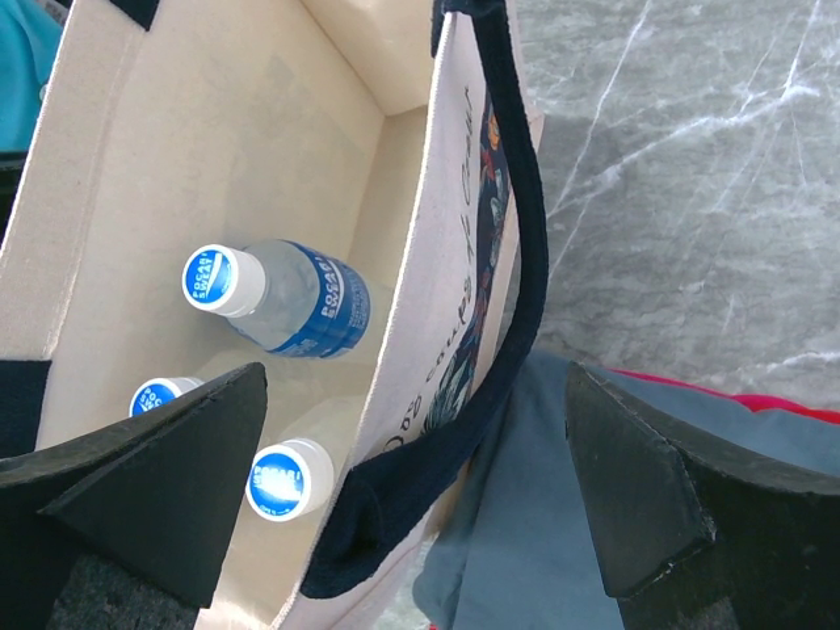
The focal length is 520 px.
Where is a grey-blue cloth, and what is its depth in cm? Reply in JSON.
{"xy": [512, 563], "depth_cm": 32.8}
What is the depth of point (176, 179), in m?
0.264
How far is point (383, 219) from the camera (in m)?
0.428
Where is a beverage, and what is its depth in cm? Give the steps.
Pixel: (293, 298)
Edges: (267, 349), (305, 247)
Apparent size = sqrt((305 - 267)**2 + (349 - 247)**2) = 109 px
Actual size ~ 5.7 cm
Distance = focal length * actual size / apparent size = 520 * 5.7 / 109 = 27.2 cm
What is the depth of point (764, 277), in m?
0.357
